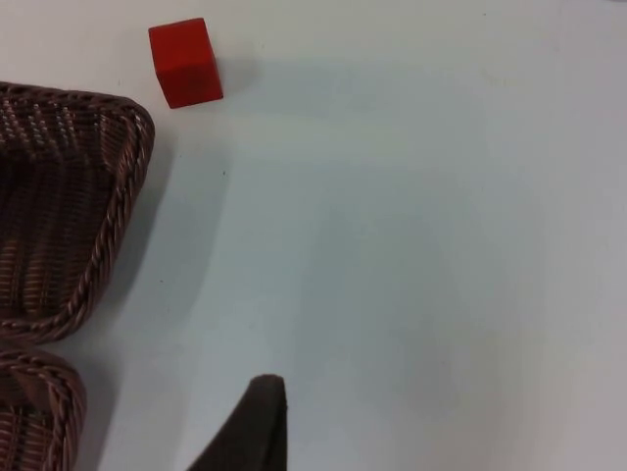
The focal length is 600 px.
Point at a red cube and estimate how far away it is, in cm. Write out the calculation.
Location: (183, 58)
Opposite edges: (155, 69), (213, 57)
Size in the image = sqrt((213 - 155)^2 + (69 - 57)^2) = 59 px
Actual size ≈ 4.9 cm
Distance = focal length * actual size / size in the image = 600 * 4.9 / 59 = 49.8 cm
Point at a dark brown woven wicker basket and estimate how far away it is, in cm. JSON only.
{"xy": [76, 147], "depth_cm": 48.6}
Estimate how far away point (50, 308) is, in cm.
44.5
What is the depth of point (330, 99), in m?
0.534
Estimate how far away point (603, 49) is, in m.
0.544
